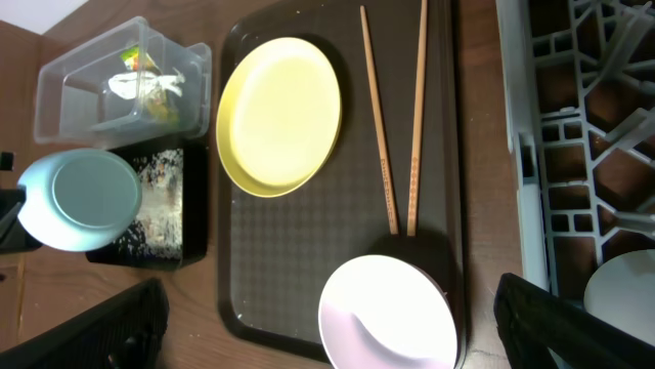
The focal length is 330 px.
closest to lens, the surface at (577, 237) or the surface at (346, 226): The surface at (577, 237)
depth to the surface at (594, 113): 241 mm
the surface at (600, 44) vs the surface at (374, 128) nearer: The surface at (600, 44)
closer one (the surface at (454, 39), the surface at (210, 273)): The surface at (454, 39)
the surface at (454, 39) to the surface at (210, 273) straight line: 403 mm
